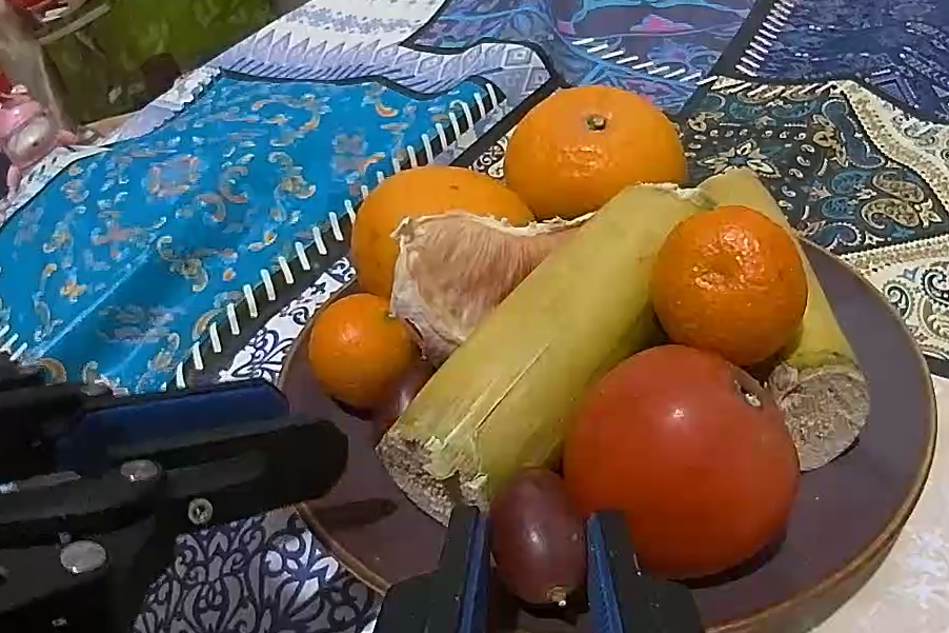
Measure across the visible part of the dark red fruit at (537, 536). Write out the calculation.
Real span ~ 2.8 cm
Endpoints: (532, 470), (544, 606)
Apparent span = sqrt((544 - 532)**2 + (606 - 470)**2) = 137 px
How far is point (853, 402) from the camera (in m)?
0.15
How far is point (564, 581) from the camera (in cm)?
12.2
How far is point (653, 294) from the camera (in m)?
0.15
